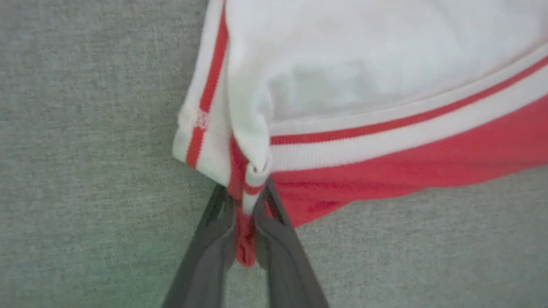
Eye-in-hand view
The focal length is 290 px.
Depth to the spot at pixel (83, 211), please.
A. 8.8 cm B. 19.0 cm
A. 8.8 cm
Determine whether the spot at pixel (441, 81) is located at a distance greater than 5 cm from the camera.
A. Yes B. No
A. Yes
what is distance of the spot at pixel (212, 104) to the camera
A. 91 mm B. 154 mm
A. 91 mm
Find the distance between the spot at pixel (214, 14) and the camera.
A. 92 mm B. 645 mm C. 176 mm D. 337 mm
A. 92 mm
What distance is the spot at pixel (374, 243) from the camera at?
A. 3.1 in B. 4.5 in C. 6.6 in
B. 4.5 in
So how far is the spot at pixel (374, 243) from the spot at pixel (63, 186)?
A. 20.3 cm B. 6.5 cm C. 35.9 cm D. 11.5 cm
D. 11.5 cm
